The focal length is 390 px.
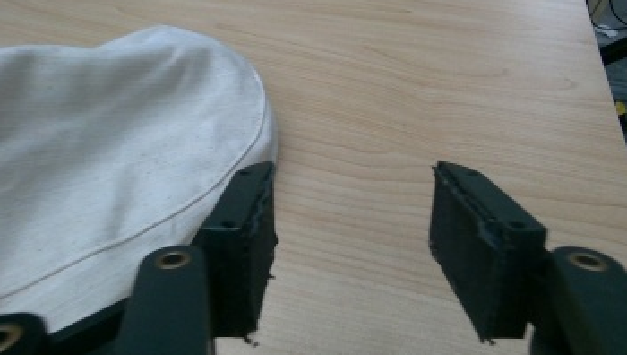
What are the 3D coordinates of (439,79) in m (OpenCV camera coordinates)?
(0.083, -0.064, 0.252)

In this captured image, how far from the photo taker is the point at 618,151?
0.691ft

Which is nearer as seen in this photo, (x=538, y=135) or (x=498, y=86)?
(x=538, y=135)

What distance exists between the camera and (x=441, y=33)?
28.5cm

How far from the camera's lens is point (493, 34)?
28.3 centimetres

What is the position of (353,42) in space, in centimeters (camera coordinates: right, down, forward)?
(3.0, -9.9, 28.1)

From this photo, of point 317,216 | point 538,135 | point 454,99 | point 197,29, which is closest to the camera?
point 317,216

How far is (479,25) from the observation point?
0.29m

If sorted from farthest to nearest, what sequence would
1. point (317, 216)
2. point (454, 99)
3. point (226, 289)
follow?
1. point (454, 99)
2. point (317, 216)
3. point (226, 289)

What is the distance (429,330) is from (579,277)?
106mm

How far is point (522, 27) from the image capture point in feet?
0.95

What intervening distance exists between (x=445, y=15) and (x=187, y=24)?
0.664 feet

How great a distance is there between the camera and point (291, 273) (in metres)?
0.17

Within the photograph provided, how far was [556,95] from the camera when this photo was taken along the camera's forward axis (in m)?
0.24

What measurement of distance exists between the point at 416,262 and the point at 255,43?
0.637 feet

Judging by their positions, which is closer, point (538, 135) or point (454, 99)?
point (538, 135)

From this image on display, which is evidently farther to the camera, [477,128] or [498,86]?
[498,86]

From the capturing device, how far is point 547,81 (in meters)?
0.25

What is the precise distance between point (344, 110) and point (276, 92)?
4.7 centimetres

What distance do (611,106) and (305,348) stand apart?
231 mm

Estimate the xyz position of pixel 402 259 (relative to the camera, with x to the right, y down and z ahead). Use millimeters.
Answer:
(40, 37, 176)

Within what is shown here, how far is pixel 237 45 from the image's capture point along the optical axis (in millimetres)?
281

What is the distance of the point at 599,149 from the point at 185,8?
310mm
